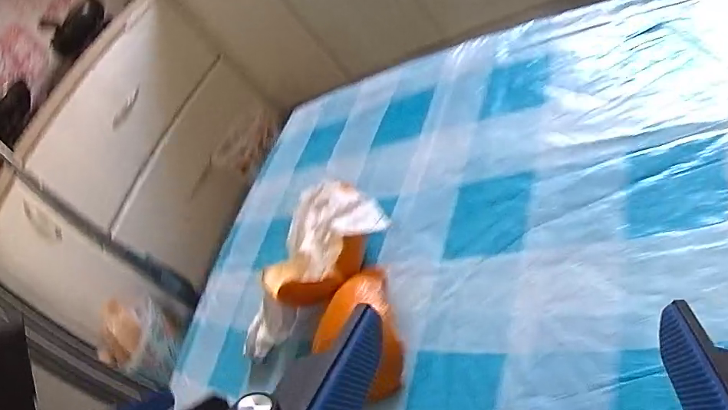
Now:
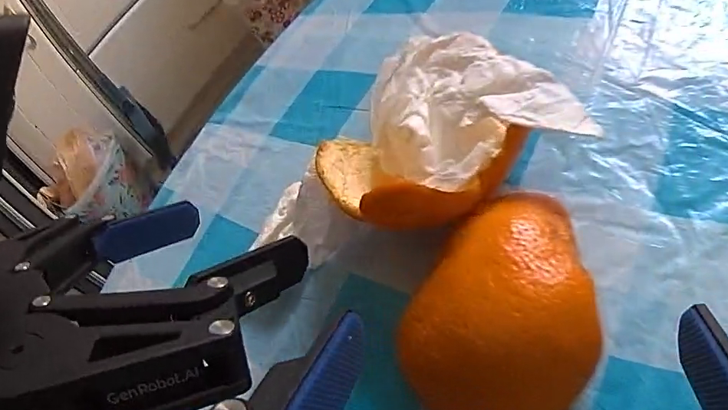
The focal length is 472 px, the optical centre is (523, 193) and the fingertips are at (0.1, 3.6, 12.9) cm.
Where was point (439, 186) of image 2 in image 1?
[310, 280]
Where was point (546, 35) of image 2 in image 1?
[395, 157]
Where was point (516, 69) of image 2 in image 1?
[348, 200]
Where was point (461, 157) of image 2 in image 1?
[324, 260]
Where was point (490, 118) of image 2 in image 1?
[335, 235]
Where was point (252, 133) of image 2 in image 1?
[241, 272]
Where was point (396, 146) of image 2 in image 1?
[300, 261]
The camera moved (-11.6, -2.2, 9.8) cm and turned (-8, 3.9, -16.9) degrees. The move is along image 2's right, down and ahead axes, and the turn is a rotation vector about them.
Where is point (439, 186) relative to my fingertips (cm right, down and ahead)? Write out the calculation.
Match in image 1: (310, 280)
Lens distortion: too large to triangulate
Estimated depth ≈ 14.7 cm
Right of the camera = (x - centre x) × depth / focal length = (439 - 523) × 14.7 / 472 = -2.6 cm
Down from the camera = (y - centre y) × depth / focal length = (186 - 193) × 14.7 / 472 = -0.2 cm
Offset = (right, down, depth) - fingertips = (-2.6, -0.2, 14.7) - (0.1, 3.6, 12.9) = (-2.7, -3.8, 1.8) cm
Between the fingers? no
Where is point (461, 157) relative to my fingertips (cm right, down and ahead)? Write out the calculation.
Match in image 1: (324, 260)
Lens distortion: too large to triangulate
Estimated depth ≈ 16.0 cm
Right of the camera = (x - centre x) × depth / focal length = (461 - 523) × 16.0 / 472 = -2.1 cm
Down from the camera = (y - centre y) × depth / focal length = (157 - 193) × 16.0 / 472 = -1.2 cm
Offset = (right, down, depth) - fingertips = (-2.1, -1.2, 16.0) - (0.1, 3.6, 12.9) = (-2.2, -4.8, 3.1) cm
Between the fingers? no
